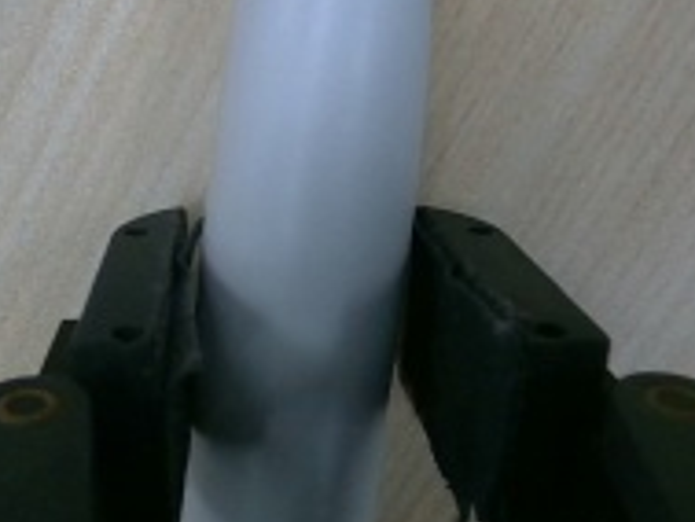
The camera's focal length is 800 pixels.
Operator: Determine whether the white handle seen at column 325, row 86 is positioned farther from the camera than pixel column 487, row 86. Answer yes or no.
Robot: no
Operator: Distance of pixel column 579, row 461 from the lens? Round it.
Robot: 0.07 m
Operator: How far away does pixel column 156, row 148 sit from the point where this was shot? Round it.
Robot: 0.11 m
Operator: Estimate how far the white handle seen at column 325, row 86 lies from pixel column 270, row 468 in the physical scene. Round it.
Robot: 0.04 m
Operator: How far would I have to move to get from pixel column 597, row 498 to pixel column 9, row 413 in a straight line? Round it.
Robot: 0.05 m
Operator: Distance from camera to pixel column 391, row 431: does it exceed 0.05 m? Answer yes or no.
Robot: yes
